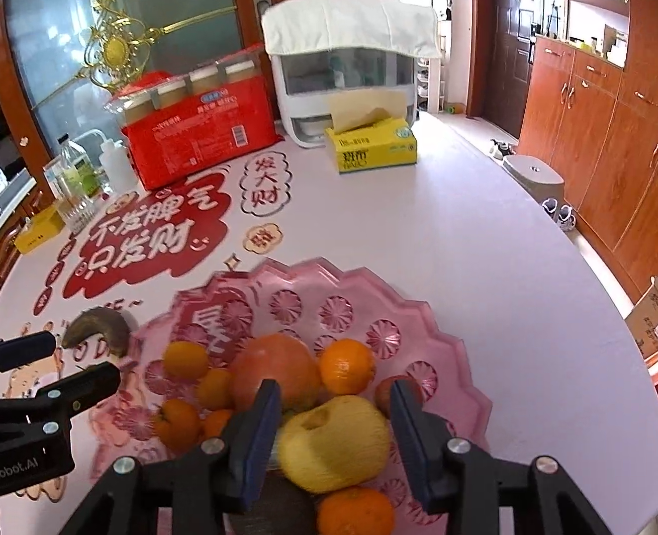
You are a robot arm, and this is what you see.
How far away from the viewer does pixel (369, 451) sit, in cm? Approximately 14.8 cm.
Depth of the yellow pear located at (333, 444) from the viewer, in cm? Approximately 15.0 cm.
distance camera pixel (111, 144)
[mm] Approximately 511 mm.
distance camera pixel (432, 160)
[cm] Approximately 48.8 cm.
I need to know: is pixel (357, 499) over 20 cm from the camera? No.
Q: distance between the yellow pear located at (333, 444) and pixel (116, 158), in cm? Approximately 69.9 cm.
